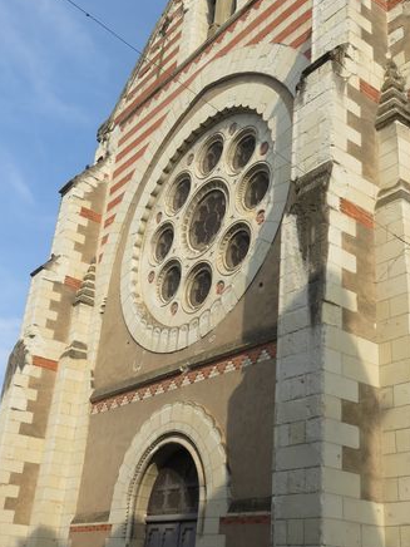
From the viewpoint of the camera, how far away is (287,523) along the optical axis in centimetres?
651

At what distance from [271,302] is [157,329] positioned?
10.7ft

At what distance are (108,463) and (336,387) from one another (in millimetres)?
6180

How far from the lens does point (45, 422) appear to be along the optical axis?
1355 centimetres

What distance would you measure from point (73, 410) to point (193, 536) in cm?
443

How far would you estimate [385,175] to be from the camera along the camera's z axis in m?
8.52

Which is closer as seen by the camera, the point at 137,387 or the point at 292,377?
the point at 292,377

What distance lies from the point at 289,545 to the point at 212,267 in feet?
18.5

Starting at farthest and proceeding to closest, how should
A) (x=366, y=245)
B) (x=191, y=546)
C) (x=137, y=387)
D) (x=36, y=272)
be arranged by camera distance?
(x=36, y=272), (x=137, y=387), (x=191, y=546), (x=366, y=245)

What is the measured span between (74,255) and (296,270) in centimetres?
853

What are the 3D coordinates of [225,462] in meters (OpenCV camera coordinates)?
(0.27, 2.50, 8.95)

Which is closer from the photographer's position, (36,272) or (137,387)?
(137,387)

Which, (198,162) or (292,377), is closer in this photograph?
(292,377)

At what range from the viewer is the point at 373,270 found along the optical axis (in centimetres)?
791

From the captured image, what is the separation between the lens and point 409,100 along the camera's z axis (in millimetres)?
9063

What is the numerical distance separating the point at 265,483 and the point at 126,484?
137 inches

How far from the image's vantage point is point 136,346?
12393 mm

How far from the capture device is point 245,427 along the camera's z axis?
29.1 ft

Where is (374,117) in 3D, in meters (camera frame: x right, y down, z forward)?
(2.23, -2.06, 8.92)

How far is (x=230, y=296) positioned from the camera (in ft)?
33.6

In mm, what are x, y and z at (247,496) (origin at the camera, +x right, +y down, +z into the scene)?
(533, 2784, 8442)

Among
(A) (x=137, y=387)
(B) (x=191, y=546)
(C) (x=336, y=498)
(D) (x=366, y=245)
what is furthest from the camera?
(A) (x=137, y=387)

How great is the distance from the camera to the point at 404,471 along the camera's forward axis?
6.78m
